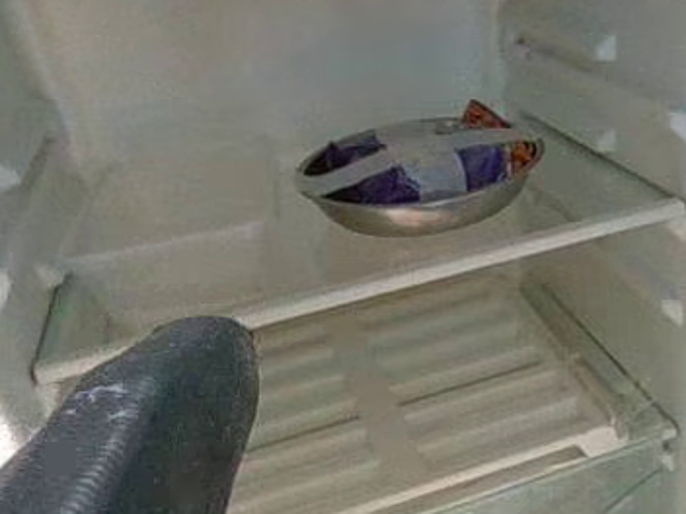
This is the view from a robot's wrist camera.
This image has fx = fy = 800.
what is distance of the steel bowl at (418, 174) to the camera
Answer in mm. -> 499 millimeters
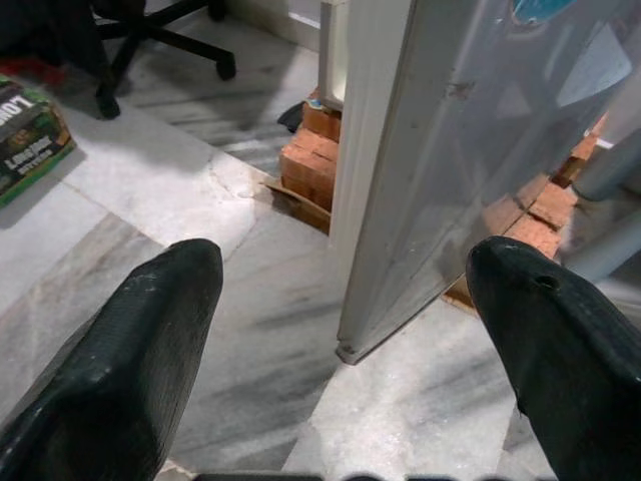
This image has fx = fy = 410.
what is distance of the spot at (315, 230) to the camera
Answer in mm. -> 914 millimeters
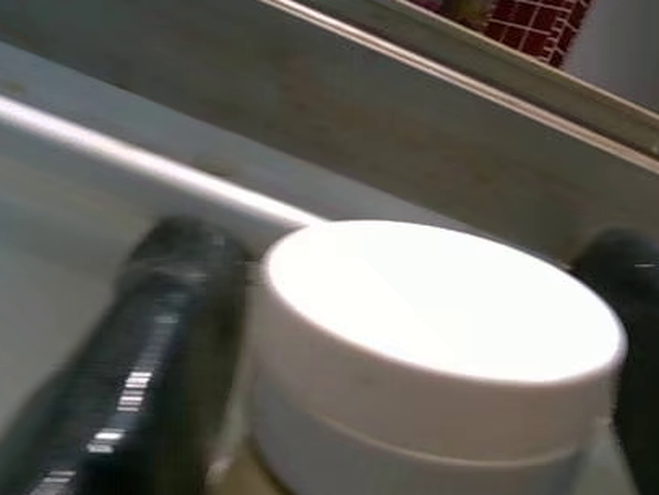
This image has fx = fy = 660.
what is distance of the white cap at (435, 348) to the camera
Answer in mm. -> 60 millimeters
